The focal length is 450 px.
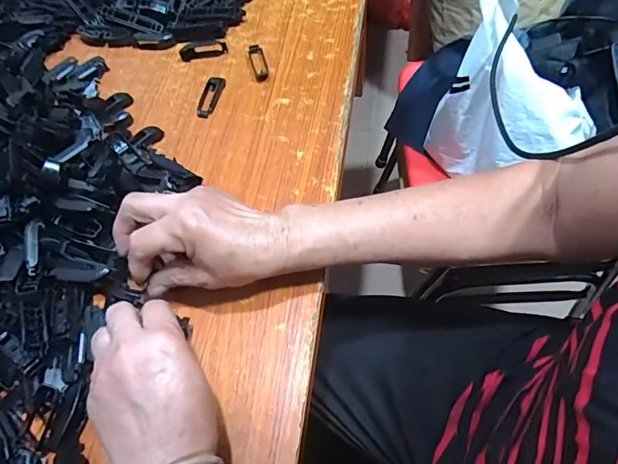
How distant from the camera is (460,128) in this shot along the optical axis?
570mm

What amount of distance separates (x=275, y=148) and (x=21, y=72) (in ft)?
1.007

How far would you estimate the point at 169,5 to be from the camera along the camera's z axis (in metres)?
0.564

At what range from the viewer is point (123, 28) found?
1.808 feet

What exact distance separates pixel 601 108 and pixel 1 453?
709 millimetres

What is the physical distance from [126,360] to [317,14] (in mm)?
459

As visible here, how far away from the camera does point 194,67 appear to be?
531 mm

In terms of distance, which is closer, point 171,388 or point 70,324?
point 171,388

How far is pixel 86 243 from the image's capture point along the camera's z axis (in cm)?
40.0

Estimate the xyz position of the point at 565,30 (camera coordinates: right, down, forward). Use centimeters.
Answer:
(36.1, -28.4, 63.2)

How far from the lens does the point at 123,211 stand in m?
0.344

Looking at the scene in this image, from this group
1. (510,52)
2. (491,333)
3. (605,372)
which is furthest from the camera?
(510,52)

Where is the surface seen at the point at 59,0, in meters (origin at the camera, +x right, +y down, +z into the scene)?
(-0.326, -0.301, 0.585)

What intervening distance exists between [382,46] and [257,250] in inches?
47.45

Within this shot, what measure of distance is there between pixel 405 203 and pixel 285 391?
0.175m

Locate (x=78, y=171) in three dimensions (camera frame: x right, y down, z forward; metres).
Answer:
(-0.218, -0.057, 0.424)

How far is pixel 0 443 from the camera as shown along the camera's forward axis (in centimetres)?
32.8

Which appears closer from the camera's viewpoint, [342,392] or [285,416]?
[285,416]

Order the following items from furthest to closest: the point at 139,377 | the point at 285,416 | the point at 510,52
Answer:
the point at 510,52 > the point at 285,416 > the point at 139,377

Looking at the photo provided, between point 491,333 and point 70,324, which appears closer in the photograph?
point 70,324

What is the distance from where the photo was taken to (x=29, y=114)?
0.458 metres

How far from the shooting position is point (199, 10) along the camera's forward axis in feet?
1.802

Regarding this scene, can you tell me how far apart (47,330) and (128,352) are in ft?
0.363
